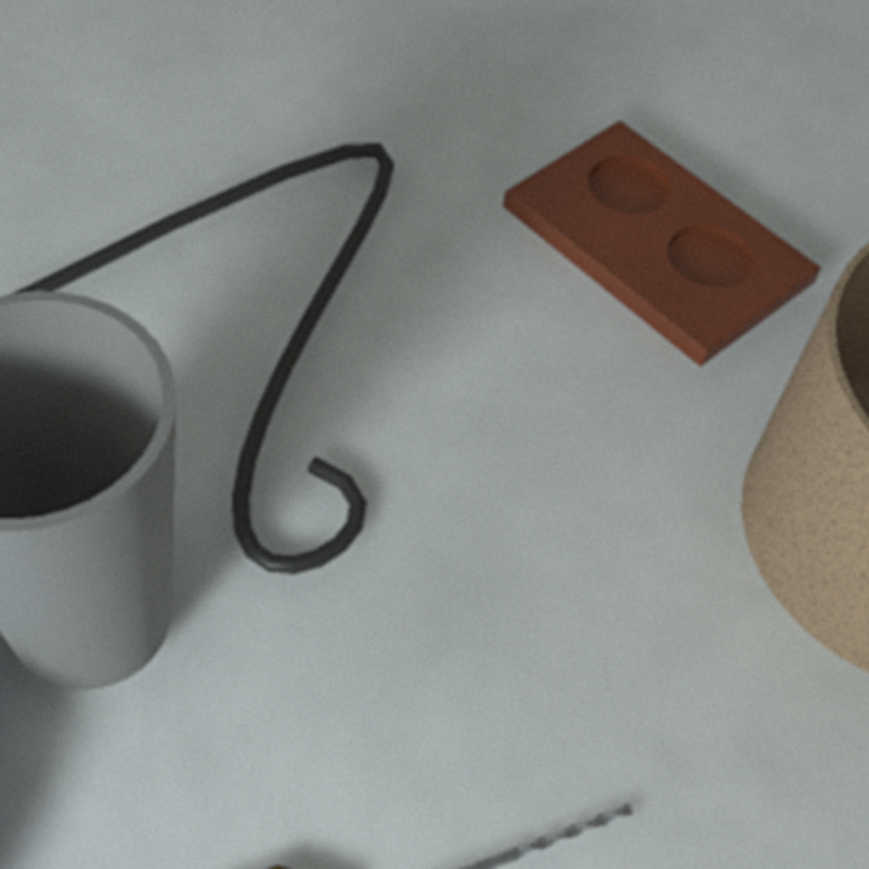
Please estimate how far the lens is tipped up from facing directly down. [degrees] approx. 36 degrees
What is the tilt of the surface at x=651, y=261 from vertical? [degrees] approx. 90 degrees
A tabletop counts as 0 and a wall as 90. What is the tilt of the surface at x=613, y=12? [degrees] approx. 0 degrees
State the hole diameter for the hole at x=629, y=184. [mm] approx. 30 mm
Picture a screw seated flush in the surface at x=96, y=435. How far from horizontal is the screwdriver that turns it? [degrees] approx. 6 degrees
